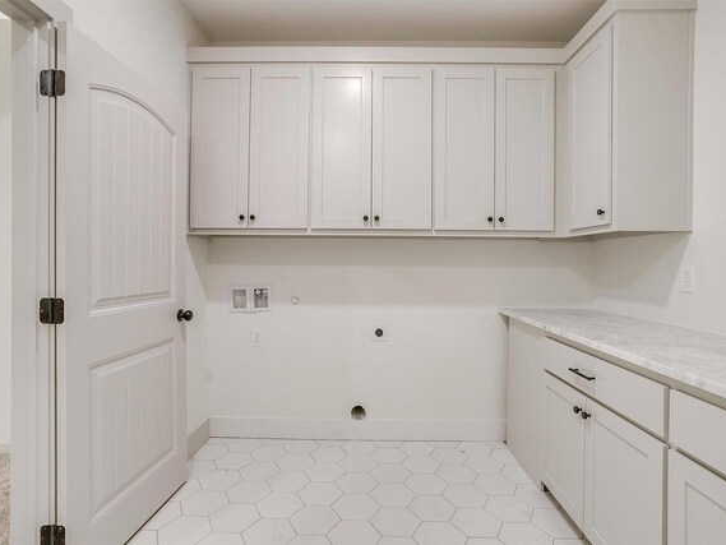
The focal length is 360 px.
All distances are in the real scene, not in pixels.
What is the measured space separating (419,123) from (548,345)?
145 centimetres

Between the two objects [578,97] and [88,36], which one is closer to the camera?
[88,36]

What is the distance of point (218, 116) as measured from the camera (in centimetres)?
224

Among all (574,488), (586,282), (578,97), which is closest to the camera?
(574,488)

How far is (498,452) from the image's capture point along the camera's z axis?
2307 mm

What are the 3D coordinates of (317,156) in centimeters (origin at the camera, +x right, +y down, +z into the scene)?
(-27, -70, 221)

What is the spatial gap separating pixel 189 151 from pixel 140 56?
0.54 m

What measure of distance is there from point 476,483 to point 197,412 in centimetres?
177

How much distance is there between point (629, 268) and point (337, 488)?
2.06m

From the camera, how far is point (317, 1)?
2147mm

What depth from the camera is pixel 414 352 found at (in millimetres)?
2530

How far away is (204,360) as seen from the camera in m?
2.53

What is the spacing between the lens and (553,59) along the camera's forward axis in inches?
84.4

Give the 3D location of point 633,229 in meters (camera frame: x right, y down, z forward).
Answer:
(1.29, -0.21, 1.70)

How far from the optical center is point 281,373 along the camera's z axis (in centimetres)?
256

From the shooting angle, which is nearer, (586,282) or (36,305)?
(36,305)

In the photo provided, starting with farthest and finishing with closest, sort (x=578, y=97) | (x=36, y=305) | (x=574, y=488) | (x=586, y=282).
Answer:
(x=586, y=282), (x=578, y=97), (x=574, y=488), (x=36, y=305)

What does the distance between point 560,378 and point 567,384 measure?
0.20 feet

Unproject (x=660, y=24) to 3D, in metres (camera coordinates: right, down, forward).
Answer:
(1.41, -1.17, 1.69)

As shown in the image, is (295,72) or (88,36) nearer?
(88,36)

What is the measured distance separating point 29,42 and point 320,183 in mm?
1307

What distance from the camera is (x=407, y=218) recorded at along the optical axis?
7.19 ft

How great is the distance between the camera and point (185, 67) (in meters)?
2.25
